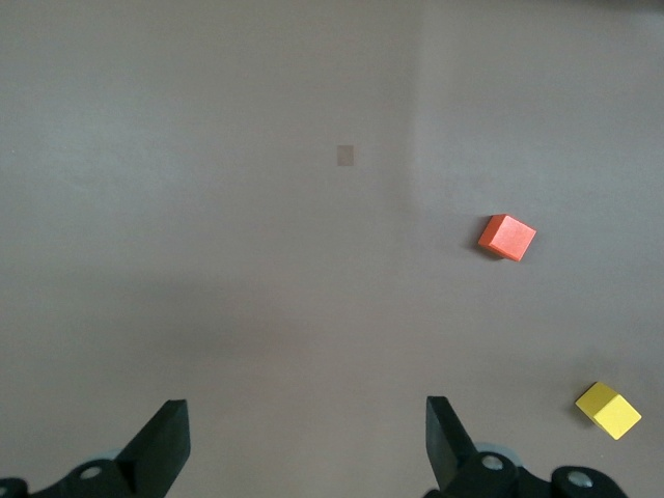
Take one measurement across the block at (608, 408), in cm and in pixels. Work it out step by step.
Physical size: about 5.2 cm
Edges: (595, 422), (621, 396)
Apparent size = sqrt((621 - 595)^2 + (422 - 396)^2) = 37 px
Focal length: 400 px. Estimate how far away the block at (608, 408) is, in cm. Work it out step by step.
Depth = focal length * physical size / apparent size = 400 * 5.2 / 37 = 56.2 cm
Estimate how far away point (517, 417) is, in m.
0.611
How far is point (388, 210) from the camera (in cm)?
58.7
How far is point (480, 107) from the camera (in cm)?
57.4
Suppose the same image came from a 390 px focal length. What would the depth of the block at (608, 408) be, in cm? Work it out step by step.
Depth = focal length * physical size / apparent size = 390 * 5.2 / 37 = 54.8 cm
